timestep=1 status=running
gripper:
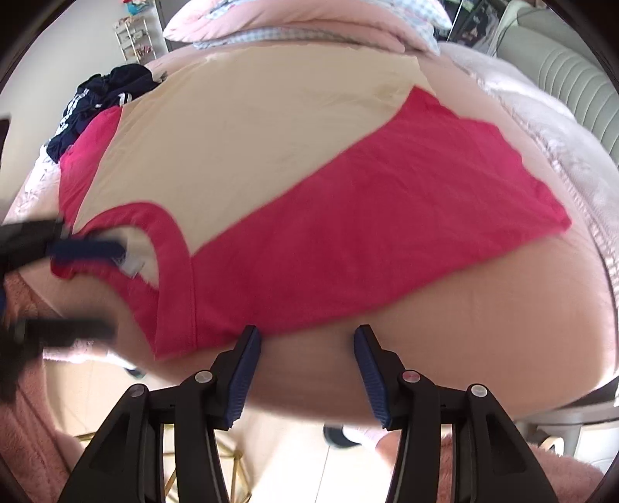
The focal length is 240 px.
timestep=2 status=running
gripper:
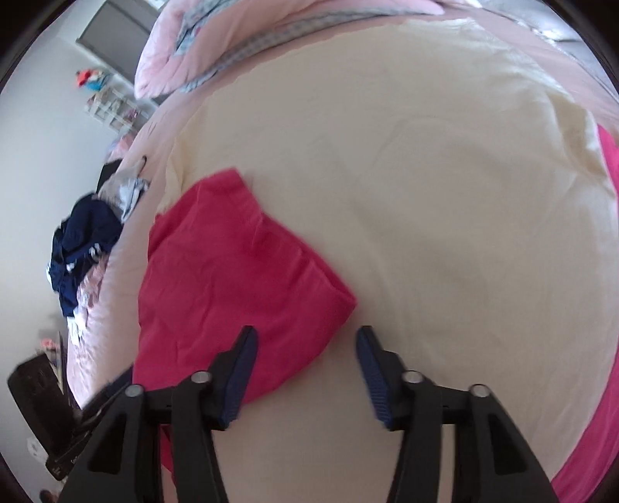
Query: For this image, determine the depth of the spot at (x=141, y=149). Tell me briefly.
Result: Somewhere near 24.2 inches.
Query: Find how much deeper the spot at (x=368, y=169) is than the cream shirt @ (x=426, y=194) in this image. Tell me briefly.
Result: 1.0 inches.
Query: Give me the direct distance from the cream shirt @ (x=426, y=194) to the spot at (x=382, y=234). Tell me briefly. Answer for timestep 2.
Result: Approximately 1.5 inches.
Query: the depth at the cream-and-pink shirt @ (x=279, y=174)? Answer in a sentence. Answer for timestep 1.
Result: The cream-and-pink shirt @ (x=279, y=174) sits about 5.9 inches away.
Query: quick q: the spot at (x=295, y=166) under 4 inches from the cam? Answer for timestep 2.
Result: no
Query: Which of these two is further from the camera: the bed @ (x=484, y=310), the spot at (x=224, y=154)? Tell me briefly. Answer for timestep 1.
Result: Looks like the spot at (x=224, y=154).
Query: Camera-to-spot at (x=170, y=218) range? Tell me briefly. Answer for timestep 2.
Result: 7.6 inches or so.
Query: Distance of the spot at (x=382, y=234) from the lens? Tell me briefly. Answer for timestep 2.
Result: 5.2 inches, roughly.
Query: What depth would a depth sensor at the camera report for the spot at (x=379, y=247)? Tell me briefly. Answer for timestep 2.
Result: 5.1 inches from the camera.
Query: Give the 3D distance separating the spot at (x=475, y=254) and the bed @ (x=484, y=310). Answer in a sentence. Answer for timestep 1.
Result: I get 1.4 inches.
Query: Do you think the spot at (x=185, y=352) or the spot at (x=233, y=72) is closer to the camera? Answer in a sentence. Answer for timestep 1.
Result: The spot at (x=185, y=352) is closest.
